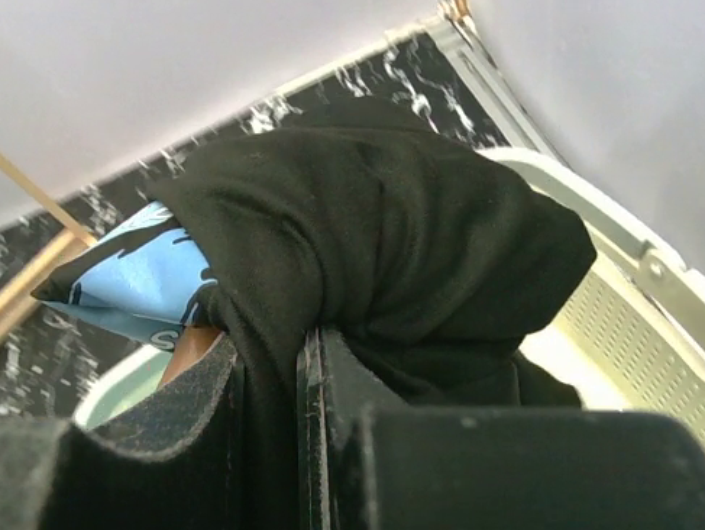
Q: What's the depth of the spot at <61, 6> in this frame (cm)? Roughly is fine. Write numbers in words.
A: sixty-one centimetres
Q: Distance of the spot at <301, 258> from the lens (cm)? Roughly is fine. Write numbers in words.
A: thirteen centimetres
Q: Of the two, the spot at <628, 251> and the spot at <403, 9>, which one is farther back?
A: the spot at <403, 9>
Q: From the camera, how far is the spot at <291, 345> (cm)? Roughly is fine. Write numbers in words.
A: eleven centimetres
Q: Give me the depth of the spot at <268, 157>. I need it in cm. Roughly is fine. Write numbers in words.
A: fifteen centimetres
